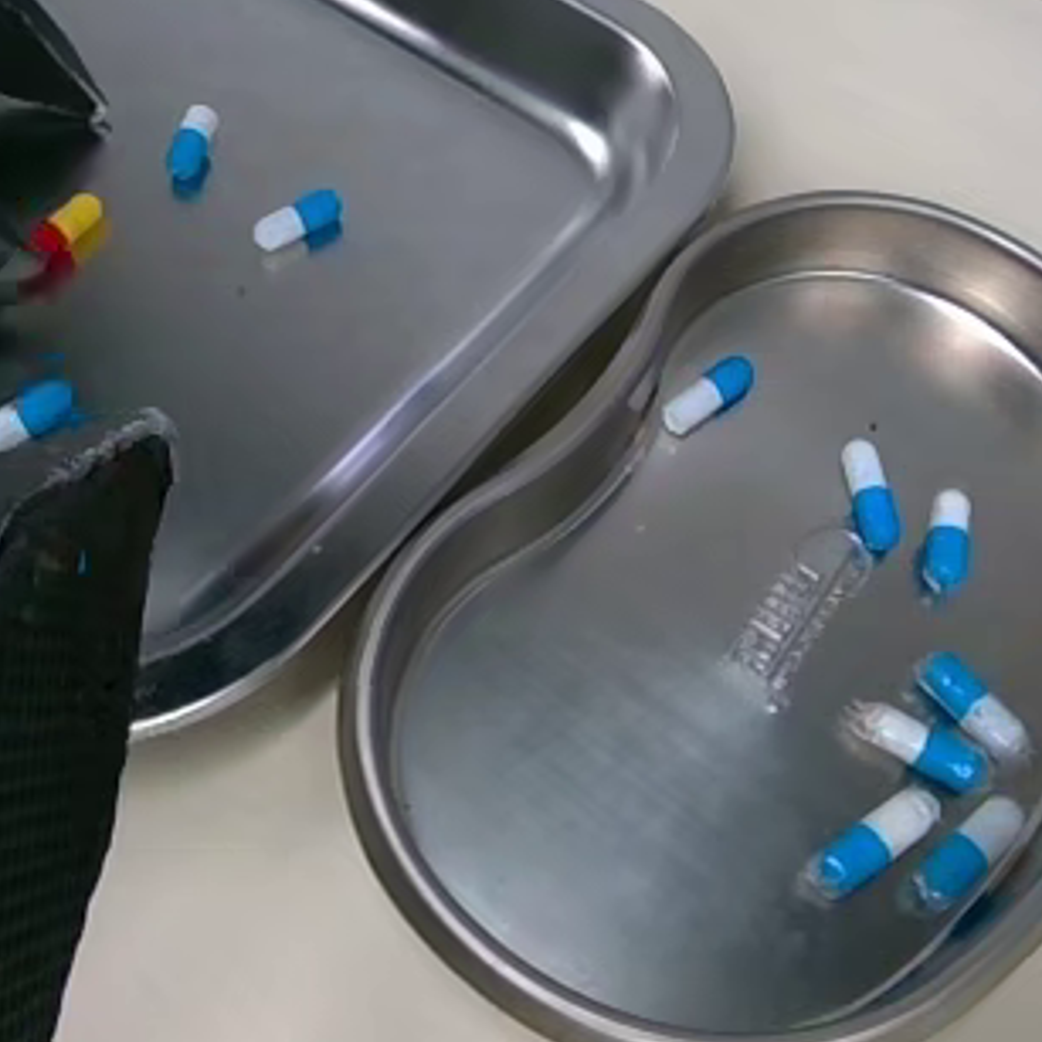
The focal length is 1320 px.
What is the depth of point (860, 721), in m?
0.230
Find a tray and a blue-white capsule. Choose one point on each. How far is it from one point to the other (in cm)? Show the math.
Tray: at (599, 782), depth ≈ 22.2 cm
Blue-white capsule: at (962, 860), depth ≈ 21.3 cm
Difference in the image plane ≈ 5.9 cm
Depth difference = 22.2 − 21.3 = 0.9 cm
Distance = √(difference in the image plane² + depth difference²) = √(5.9² + 0.9²) = 6.0 cm
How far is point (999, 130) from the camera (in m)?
0.314
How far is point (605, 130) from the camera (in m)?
0.304
